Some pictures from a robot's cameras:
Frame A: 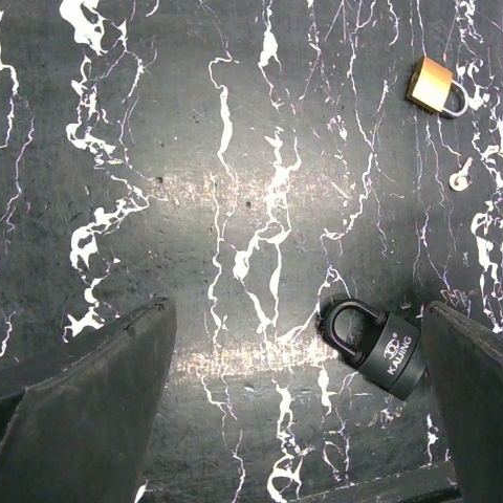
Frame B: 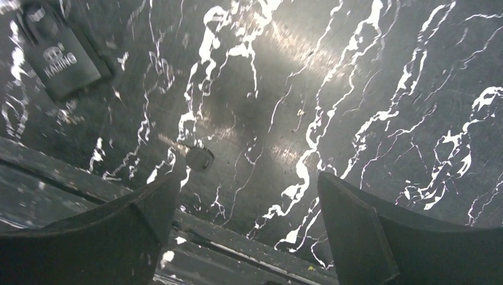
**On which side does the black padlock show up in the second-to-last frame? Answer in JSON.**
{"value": "right"}

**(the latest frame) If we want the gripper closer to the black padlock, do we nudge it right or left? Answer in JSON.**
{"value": "left"}

